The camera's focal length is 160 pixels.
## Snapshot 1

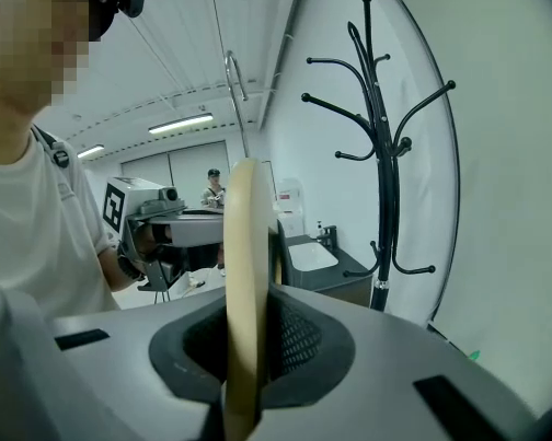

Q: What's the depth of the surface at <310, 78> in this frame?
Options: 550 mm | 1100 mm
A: 1100 mm
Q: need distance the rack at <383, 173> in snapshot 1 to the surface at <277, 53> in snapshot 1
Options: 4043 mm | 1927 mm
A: 1927 mm
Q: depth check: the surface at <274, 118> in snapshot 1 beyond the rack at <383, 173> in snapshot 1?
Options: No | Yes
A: Yes
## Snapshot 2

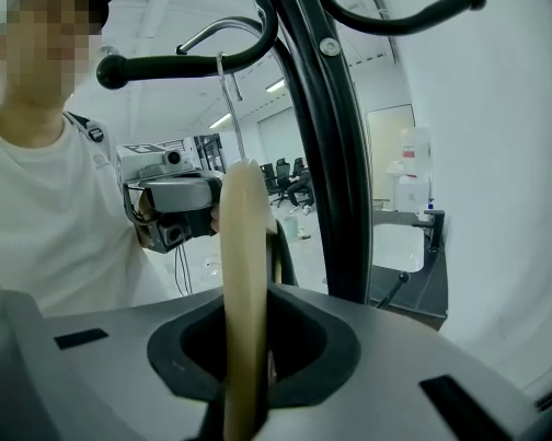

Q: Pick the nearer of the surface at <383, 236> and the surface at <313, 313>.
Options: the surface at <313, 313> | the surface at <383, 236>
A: the surface at <313, 313>
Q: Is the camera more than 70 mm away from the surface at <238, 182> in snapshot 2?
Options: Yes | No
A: Yes
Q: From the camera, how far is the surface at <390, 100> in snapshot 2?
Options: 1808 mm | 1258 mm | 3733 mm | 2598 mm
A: 2598 mm
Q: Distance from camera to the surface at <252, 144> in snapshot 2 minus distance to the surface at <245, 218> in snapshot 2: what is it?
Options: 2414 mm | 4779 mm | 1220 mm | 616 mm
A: 4779 mm
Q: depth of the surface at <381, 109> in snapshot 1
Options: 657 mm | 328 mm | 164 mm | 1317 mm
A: 328 mm
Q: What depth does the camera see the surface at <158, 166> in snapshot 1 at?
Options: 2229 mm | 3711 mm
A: 3711 mm
